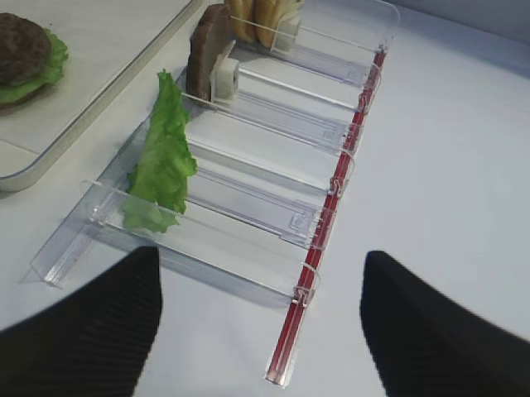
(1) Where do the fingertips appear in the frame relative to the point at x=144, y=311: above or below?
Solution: above
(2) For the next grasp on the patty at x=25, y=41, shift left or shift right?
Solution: left
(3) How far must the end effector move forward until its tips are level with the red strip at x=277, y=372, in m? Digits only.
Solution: 0.097
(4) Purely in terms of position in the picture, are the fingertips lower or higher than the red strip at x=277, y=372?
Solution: higher
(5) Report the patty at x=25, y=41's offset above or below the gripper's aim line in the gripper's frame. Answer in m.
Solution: 0.054 up
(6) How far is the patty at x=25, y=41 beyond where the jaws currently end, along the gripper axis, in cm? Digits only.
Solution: 28.0
